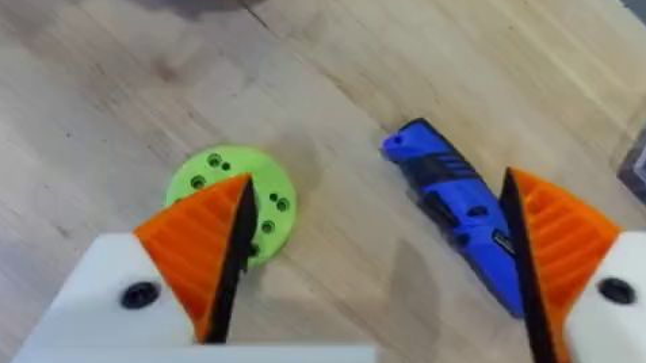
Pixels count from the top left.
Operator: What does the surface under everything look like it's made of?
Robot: Light-coloured wood
Operator: Now find how far the point near 461,206 is from the surface at 535,121. Answer in centimetres.
Robot: About 14.4 centimetres.
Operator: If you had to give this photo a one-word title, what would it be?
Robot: Workbench
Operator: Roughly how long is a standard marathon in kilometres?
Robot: About 42 kilometres
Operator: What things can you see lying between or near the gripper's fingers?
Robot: A green disc with holes and a blue handheld tool
